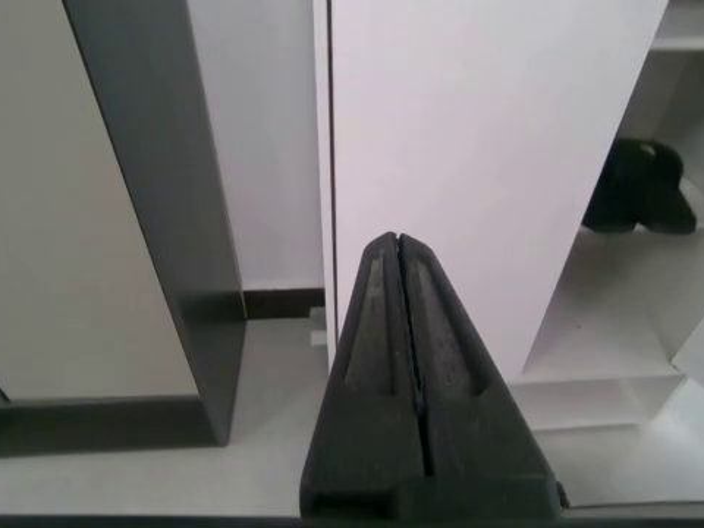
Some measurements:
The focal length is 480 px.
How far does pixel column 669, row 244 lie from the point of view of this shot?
Around 79.4 centimetres.
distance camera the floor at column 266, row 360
Around 98.9 centimetres.
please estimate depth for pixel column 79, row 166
I'd estimate 47.8 centimetres.
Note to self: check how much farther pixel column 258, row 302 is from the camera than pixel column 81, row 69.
By about 63.2 centimetres.
